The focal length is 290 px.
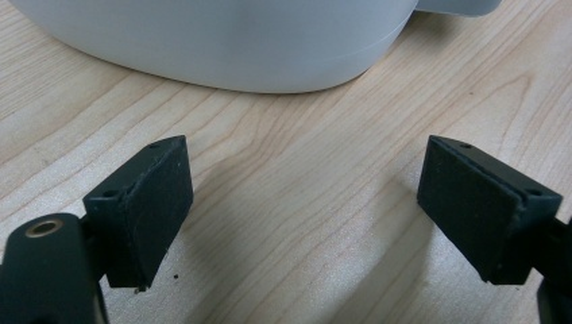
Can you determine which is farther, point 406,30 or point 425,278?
point 406,30

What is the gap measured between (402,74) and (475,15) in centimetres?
3.3

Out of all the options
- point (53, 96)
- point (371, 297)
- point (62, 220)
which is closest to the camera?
point (62, 220)

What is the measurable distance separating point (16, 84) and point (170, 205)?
0.329 ft

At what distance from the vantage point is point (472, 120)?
117mm

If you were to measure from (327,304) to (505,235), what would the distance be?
52mm

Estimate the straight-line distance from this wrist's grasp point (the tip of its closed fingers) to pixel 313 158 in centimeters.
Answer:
0.4

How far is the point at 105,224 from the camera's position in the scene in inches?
2.44

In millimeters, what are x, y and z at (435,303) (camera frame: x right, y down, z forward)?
(46, 43, 90)

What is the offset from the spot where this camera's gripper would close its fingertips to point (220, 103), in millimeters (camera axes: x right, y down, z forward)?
(-36, -26, 7)

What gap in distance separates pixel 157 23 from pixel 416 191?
4.16 inches

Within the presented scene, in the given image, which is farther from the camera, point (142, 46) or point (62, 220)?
point (142, 46)

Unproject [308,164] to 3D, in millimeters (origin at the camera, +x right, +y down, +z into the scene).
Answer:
(8, 1, 109)

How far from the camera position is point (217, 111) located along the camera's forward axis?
0.12 meters

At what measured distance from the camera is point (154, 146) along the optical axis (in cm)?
8.4

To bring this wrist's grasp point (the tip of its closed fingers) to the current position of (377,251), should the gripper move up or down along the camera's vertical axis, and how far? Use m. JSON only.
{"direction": "down", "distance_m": 0.027}

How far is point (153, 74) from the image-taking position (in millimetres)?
124

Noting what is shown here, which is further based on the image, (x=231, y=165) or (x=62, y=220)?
(x=231, y=165)

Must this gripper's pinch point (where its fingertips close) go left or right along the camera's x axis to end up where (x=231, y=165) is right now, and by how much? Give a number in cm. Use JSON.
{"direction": "left", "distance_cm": 3.0}

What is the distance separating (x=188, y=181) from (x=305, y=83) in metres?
0.06

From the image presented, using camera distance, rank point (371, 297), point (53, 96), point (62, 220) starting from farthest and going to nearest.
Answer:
point (53, 96) > point (371, 297) > point (62, 220)

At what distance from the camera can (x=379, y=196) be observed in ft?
0.34

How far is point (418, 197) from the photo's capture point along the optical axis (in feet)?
0.34

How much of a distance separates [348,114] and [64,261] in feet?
0.33

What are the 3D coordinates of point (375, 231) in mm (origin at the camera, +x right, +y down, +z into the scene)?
(30, 23, 99)

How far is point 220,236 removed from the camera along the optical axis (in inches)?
3.83

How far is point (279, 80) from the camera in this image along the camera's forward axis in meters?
0.11
